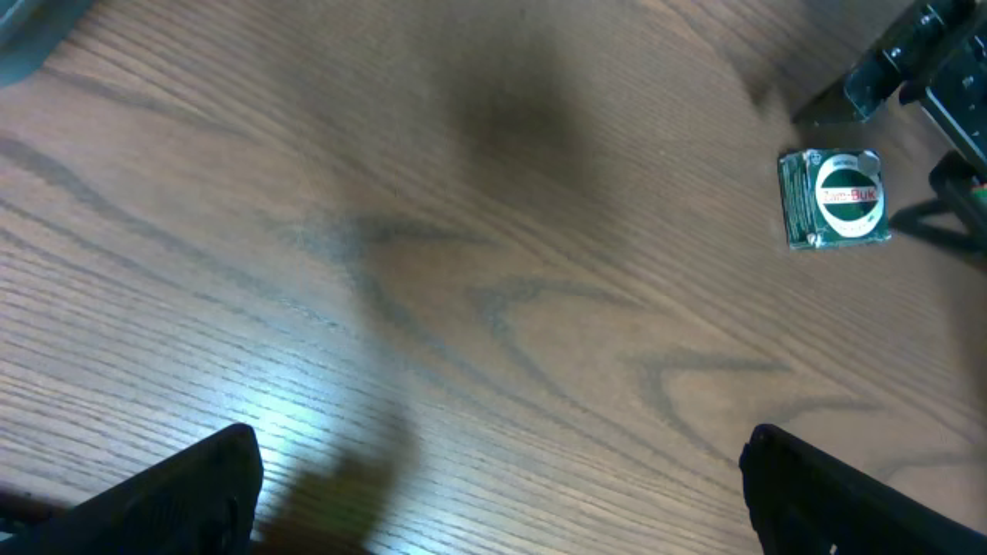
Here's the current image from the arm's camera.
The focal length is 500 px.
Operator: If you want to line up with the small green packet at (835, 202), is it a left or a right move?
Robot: right
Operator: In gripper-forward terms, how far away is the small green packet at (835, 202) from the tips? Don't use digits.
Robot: twenty-five centimetres
